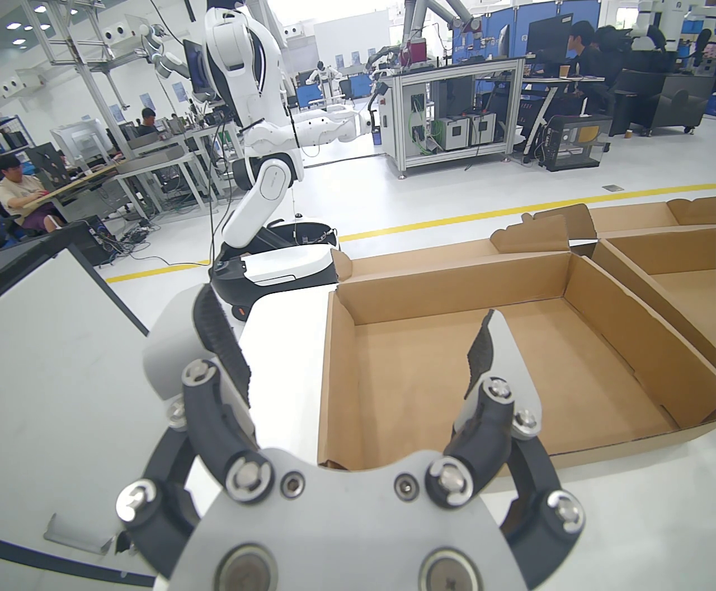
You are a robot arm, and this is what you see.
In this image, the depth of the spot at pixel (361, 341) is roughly 0.364 m.
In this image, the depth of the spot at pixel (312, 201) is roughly 2.676 m.
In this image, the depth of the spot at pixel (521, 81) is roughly 2.320 m.
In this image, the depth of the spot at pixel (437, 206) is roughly 2.168 m.
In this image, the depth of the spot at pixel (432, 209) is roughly 2.152 m.
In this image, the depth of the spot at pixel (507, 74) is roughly 2.426 m.
